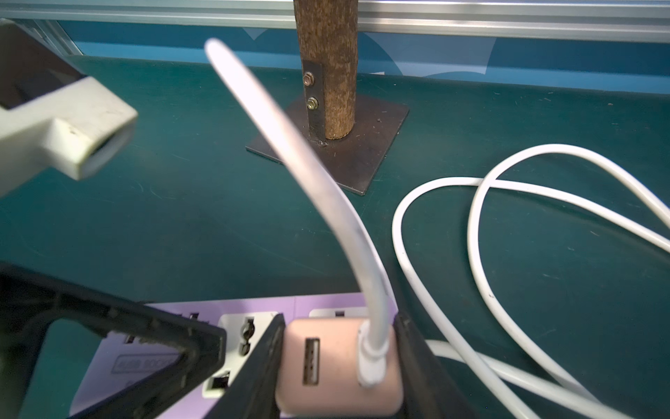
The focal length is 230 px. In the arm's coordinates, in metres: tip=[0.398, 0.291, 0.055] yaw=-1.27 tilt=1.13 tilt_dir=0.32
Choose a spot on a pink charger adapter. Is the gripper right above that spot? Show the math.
Pink charger adapter: pixel (337, 362)
Going straight down, the gripper lands at: (348, 351)
Error right in the picture ≈ -0.004 m
Error up in the picture ≈ -0.011 m
Picture right, in the arm's axes = (cos(yaw), sin(yaw)) = (cos(-1.27), sin(-1.27)) = (0.296, -0.955)
Picture up, in the arm's axes = (-sin(yaw), cos(yaw)) = (0.955, 0.296)
Move = error right * picture right + error up * picture up = -0.004 * (0.296, -0.955) + (-0.011) * (0.955, 0.296) = (-0.012, 0.001) m
New position = tip + move = (0.398, 0.291) + (-0.012, 0.001) = (0.386, 0.292) m
Length of the move = sqrt((-0.012)^2 + 0.001^2) = 0.012 m
Lined up (within 0.02 m)? 0.012 < 0.02, so yes
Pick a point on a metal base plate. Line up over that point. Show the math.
Metal base plate: pixel (355, 152)
Going straight down, the gripper lands at: (348, 351)
Error right in the picture ≈ 0.011 m
Error up in the picture ≈ 0.156 m
Picture right, in the arm's axes = (cos(yaw), sin(yaw)) = (cos(-1.27), sin(-1.27)) = (0.296, -0.955)
Picture up, in the arm's axes = (-sin(yaw), cos(yaw)) = (0.955, 0.296)
Move = error right * picture right + error up * picture up = 0.011 * (0.296, -0.955) + 0.156 * (0.955, 0.296) = (0.152, 0.036) m
New position = tip + move = (0.398, 0.291) + (0.152, 0.036) = (0.550, 0.327) m
Length of the move = sqrt(0.152^2 + 0.036^2) = 0.156 m
Lined up to begin with (within 0.02 m)? 0.156 >= 0.02, so no
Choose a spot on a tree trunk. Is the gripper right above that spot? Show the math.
Tree trunk: pixel (333, 73)
Going straight down, the gripper lands at: (348, 351)
Error right in the picture ≈ -0.009 m
Error up in the picture ≈ 0.190 m
Picture right, in the arm's axes = (cos(yaw), sin(yaw)) = (cos(-1.27), sin(-1.27)) = (0.296, -0.955)
Picture up, in the arm's axes = (-sin(yaw), cos(yaw)) = (0.955, 0.296)
Move = error right * picture right + error up * picture up = -0.009 * (0.296, -0.955) + 0.190 * (0.955, 0.296) = (0.179, 0.065) m
New position = tip + move = (0.398, 0.291) + (0.179, 0.065) = (0.577, 0.356) m
Length of the move = sqrt(0.179^2 + 0.065^2) = 0.190 m
Lined up (within 0.02 m)? 0.190 >= 0.02, so no
